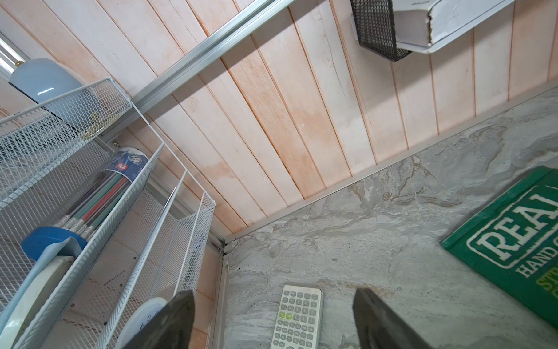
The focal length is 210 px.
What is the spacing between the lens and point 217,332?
40.3cm

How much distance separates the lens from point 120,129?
0.38 m

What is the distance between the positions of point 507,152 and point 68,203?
0.70m

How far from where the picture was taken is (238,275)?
1.542 ft

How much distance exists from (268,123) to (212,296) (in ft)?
1.33

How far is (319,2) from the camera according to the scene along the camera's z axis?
345mm

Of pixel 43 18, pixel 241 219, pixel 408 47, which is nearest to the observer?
pixel 408 47

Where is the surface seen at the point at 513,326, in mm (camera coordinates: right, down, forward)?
(262, 159, 234)

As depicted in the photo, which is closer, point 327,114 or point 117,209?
point 117,209

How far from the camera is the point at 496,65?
1.349 ft

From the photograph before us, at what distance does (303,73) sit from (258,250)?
1.229ft

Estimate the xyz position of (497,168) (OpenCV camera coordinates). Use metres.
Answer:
(0.360, -0.009, 0.350)

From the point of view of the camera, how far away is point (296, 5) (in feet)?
1.13

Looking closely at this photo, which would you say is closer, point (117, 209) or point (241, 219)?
point (117, 209)

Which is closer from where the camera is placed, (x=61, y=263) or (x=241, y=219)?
(x=61, y=263)

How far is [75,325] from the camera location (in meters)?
0.26

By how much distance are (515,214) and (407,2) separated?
29.7 cm

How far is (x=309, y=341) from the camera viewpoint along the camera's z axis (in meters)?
0.30

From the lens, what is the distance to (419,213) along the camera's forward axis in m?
0.36

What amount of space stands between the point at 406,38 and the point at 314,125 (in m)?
0.23

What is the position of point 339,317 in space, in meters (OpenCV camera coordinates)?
(0.093, 0.208, 0.319)

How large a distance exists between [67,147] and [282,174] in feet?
1.25

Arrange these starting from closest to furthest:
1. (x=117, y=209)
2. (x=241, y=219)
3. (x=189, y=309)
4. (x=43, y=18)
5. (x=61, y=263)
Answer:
(x=189, y=309) → (x=61, y=263) → (x=117, y=209) → (x=43, y=18) → (x=241, y=219)
